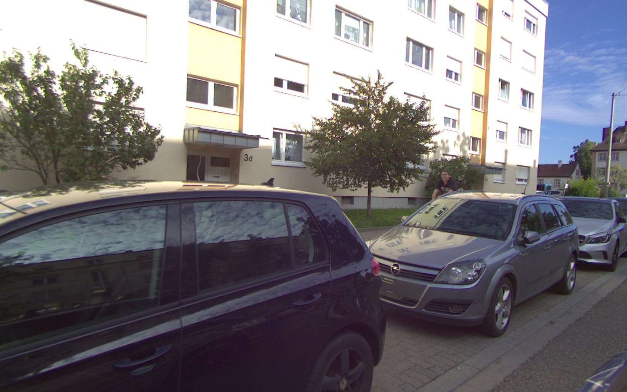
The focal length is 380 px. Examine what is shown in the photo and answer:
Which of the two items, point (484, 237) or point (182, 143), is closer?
point (484, 237)

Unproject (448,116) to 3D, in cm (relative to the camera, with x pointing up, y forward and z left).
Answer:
(463, 2305, -814)

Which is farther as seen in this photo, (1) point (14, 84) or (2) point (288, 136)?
(2) point (288, 136)

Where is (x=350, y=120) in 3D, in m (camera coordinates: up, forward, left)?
(2.44, 12.70, -1.23)

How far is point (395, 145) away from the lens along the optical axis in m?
12.3

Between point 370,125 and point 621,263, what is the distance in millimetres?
7310

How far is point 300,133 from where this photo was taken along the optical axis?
15.9 meters

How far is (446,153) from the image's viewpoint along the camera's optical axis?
22393 mm

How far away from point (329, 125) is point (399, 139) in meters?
2.56

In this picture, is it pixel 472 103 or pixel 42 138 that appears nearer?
pixel 42 138

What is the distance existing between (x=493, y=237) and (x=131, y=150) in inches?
308

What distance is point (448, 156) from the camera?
22.5 metres

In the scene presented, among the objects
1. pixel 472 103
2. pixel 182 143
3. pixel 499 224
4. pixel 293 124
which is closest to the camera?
pixel 499 224

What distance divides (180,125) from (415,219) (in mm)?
9145

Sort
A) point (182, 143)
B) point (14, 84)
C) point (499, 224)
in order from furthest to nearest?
point (182, 143) → point (14, 84) → point (499, 224)

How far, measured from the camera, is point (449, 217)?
6.19 metres

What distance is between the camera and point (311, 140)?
1568cm

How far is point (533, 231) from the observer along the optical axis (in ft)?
14.9

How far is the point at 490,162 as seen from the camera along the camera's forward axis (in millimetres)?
25548

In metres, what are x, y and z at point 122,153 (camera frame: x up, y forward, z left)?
(1.00, 8.91, 4.64)

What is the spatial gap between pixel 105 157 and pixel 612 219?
1127cm

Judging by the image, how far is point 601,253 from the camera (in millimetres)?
7674

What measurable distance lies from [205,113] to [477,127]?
18682mm
